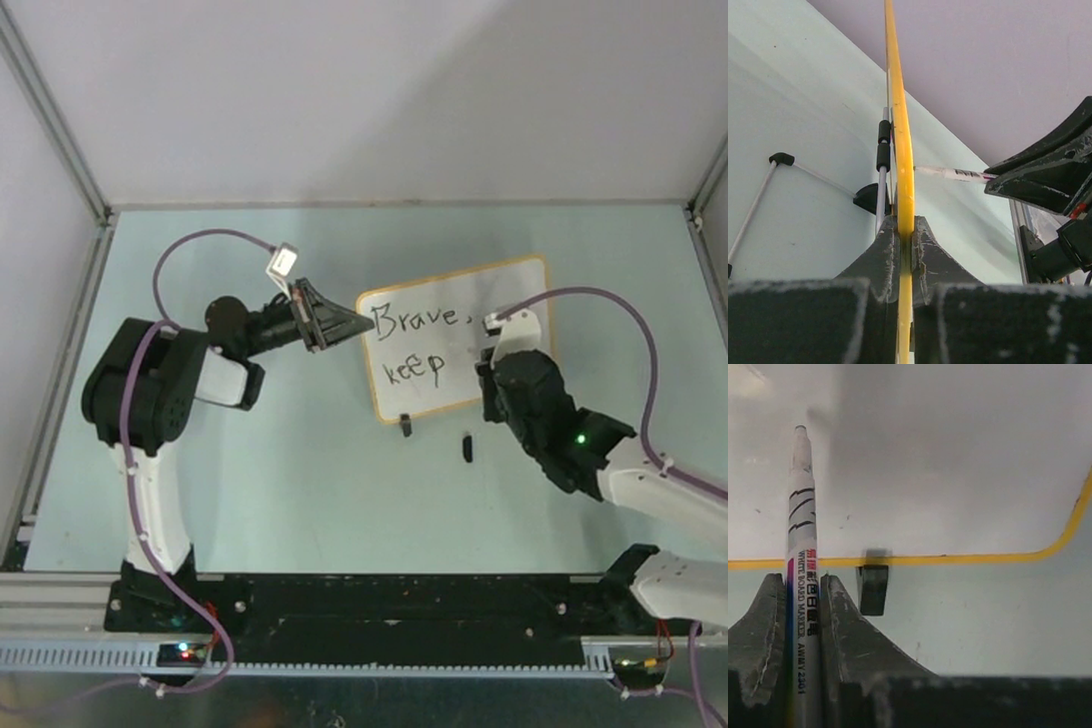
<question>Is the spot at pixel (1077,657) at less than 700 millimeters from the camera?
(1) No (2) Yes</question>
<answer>2</answer>
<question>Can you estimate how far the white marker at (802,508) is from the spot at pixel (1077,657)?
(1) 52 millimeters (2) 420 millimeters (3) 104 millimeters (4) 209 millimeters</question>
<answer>4</answer>
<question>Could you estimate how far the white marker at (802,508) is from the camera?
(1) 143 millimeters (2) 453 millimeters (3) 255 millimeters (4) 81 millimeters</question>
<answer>1</answer>
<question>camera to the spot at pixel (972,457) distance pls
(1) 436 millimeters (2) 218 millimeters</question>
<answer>2</answer>
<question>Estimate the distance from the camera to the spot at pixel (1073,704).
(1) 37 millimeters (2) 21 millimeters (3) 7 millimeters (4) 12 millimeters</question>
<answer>1</answer>
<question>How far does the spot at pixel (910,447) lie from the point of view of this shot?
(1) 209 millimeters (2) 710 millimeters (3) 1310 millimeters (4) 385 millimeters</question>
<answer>1</answer>
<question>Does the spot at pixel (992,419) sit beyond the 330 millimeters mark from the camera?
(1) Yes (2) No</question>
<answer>2</answer>
